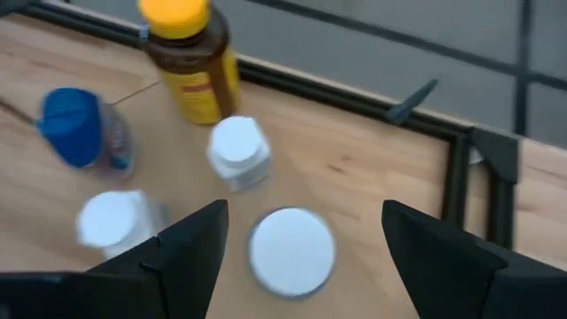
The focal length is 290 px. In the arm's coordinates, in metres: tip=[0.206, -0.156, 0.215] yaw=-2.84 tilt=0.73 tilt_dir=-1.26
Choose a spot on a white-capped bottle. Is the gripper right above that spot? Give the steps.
White-capped bottle: at (239, 154)
Going straight down, the gripper lands at: (299, 232)
Offset right in the image ≈ -0.043 m
Offset up in the image ≈ 0.063 m
Image right, in the arm's axes = (cos(yaw), sin(yaw)) = (cos(-2.84), sin(-2.84)) = (-0.955, -0.297)
Image up, in the arm's axes = (-sin(yaw), cos(yaw)) = (0.297, -0.955)
Move = offset right · image right + offset up · image up = -0.043 · (-0.955, -0.297) + 0.063 · (0.297, -0.955) = (0.060, -0.047) m
Goal = tip + move = (0.206, -0.156) + (0.060, -0.047) = (0.266, -0.203) m
Length of the move = √(0.060² + (-0.047)²) = 0.076 m
Lined up (within 0.02 m)? 0.076 ≥ 0.02, so no
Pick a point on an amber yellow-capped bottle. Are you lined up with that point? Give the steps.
Amber yellow-capped bottle: at (186, 39)
Going straight down, the gripper lands at: (299, 232)
Offset right in the image ≈ -0.082 m
Offset up in the image ≈ 0.140 m
Image right, in the arm's axes = (cos(yaw), sin(yaw)) = (cos(-2.84), sin(-2.84)) = (-0.955, -0.297)
Image up, in the arm's axes = (-sin(yaw), cos(yaw)) = (0.297, -0.955)
Move = offset right · image right + offset up · image up = -0.082 · (-0.955, -0.297) + 0.140 · (0.297, -0.955) = (0.120, -0.109) m
Goal = tip + move = (0.206, -0.156) + (0.120, -0.109) = (0.326, -0.265) m
Length of the move = √(0.120² + (-0.109)²) = 0.162 m
Lined up (within 0.02 m)? 0.162 ≥ 0.02, so no
